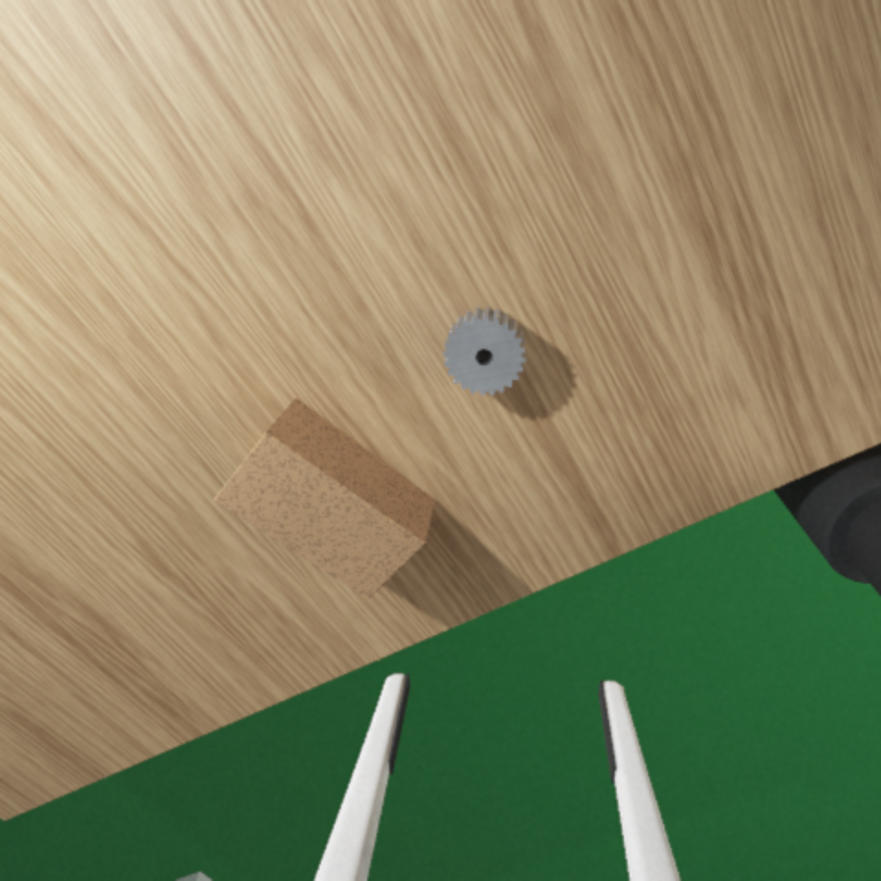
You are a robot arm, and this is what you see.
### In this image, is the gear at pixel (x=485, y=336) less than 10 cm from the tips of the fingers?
No.

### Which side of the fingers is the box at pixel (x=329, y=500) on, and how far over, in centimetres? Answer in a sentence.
Taken left-right from the claw, the box at pixel (x=329, y=500) is located 10.9 cm to the left.

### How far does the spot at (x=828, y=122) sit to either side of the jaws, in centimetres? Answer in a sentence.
Lining my fingers up with the spot at (x=828, y=122) takes a sideways move of 16.4 cm to the right.

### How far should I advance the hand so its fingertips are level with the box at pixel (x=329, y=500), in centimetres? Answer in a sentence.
Looking down the gripper's axis, the fingertips are behind the box at pixel (x=329, y=500) by 19.8 cm.

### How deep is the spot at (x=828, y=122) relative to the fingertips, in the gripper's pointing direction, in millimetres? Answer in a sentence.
Along the tool axis, the spot at (x=828, y=122) sits beyond the tool tip by 251 mm.

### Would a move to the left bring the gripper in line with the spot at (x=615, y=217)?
No.

